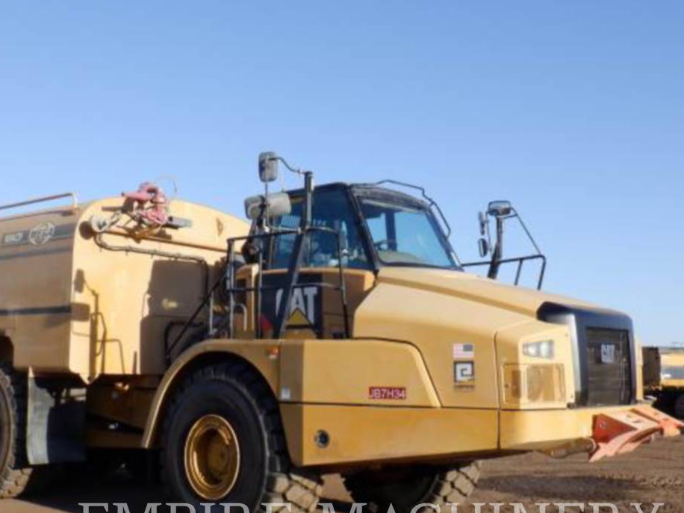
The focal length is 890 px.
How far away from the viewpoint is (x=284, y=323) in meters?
6.75

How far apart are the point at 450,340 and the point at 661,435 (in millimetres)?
2036

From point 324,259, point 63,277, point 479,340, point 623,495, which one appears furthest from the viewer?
point 623,495

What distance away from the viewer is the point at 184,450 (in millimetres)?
7023

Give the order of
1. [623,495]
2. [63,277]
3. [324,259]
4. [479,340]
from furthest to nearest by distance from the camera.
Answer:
[623,495], [63,277], [324,259], [479,340]

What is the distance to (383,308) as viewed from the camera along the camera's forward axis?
6.22 meters

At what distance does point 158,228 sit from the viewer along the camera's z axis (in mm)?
8733

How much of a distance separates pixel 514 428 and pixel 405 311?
3.65ft

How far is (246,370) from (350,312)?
3.17 feet

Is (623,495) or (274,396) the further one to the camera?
(623,495)

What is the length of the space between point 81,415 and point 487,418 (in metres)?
4.75

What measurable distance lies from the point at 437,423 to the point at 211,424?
6.53 ft

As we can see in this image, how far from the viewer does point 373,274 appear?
6.70m

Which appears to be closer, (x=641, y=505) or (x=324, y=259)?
(x=324, y=259)

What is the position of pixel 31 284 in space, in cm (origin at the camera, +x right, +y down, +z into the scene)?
(-301, 27, 865)

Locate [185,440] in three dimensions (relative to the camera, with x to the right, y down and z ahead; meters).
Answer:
(-1.25, 1.47, 7.03)

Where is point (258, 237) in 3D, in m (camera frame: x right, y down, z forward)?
(-0.68, -0.15, 7.27)

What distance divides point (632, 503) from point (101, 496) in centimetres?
565

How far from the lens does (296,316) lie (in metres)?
6.80

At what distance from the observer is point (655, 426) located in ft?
20.6

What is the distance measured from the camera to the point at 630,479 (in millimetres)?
11493

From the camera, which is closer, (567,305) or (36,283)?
(567,305)

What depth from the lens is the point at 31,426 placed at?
8.38m
